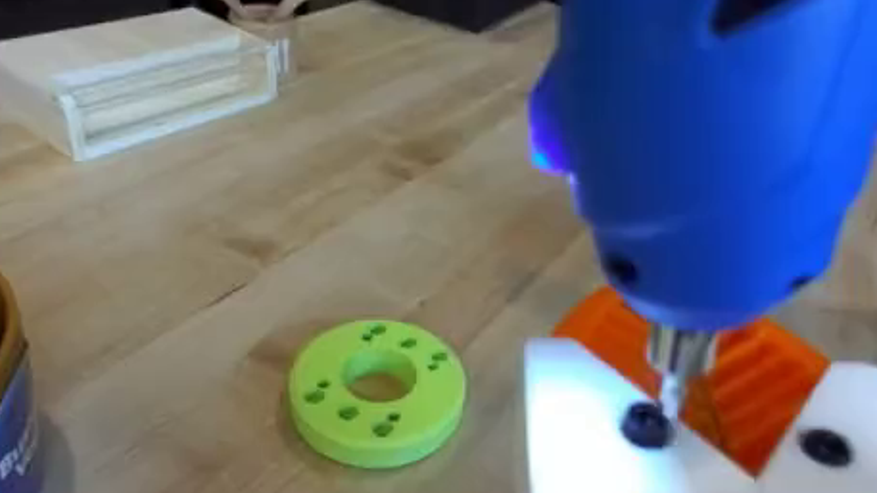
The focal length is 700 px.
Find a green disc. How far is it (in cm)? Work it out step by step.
Location: (371, 432)
Edge pixels: (288, 394), (465, 394)
Span in the image = 465 − 288 = 177 px
Actual span ≈ 8.9 cm
Distance = focal length × actual span ÷ span in the image = 700 × 8.9 ÷ 177 = 35.2 cm
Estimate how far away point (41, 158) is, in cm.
52.2
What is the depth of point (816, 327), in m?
0.483
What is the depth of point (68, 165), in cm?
51.8
